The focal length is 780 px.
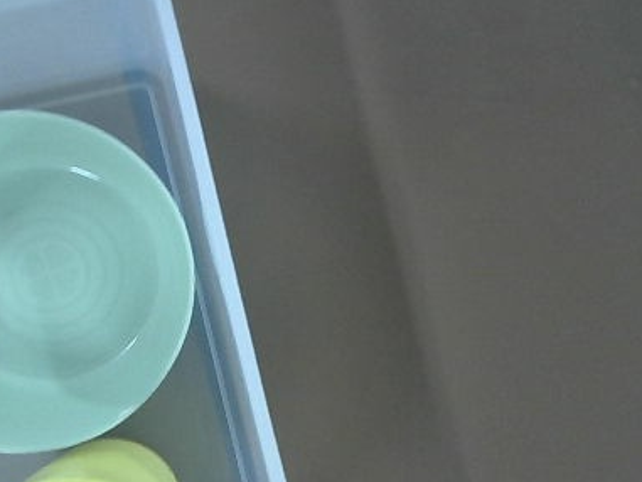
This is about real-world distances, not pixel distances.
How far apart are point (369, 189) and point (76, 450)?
154 millimetres

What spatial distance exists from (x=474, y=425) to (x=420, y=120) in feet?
0.425

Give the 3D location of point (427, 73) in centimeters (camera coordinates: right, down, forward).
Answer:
(4.4, -7.0, 32.9)

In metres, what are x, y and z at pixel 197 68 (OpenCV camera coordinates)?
(-0.050, -0.071, 0.317)

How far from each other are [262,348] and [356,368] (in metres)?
0.040

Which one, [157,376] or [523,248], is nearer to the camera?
[157,376]

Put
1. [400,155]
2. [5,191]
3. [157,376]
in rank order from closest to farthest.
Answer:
1. [157,376]
2. [5,191]
3. [400,155]

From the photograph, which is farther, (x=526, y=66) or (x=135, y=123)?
(x=526, y=66)

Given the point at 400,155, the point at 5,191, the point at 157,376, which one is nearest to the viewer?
the point at 157,376

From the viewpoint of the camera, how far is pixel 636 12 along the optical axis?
0.340 metres

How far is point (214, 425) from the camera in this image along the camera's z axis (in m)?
0.319

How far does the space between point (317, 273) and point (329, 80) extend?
8.0cm

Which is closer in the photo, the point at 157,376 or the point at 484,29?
the point at 157,376

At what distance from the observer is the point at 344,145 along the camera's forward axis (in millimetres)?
325

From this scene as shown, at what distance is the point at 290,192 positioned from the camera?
0.323 m

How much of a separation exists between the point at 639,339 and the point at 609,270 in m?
0.032

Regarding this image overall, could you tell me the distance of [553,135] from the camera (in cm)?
33.6

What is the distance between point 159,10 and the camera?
21.6 cm

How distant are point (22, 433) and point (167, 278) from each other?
75mm

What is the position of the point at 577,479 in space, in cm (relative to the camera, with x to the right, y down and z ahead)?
(10.8, 10.1, 33.9)

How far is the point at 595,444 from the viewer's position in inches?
13.37

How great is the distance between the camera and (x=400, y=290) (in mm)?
329

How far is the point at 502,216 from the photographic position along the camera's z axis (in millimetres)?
334
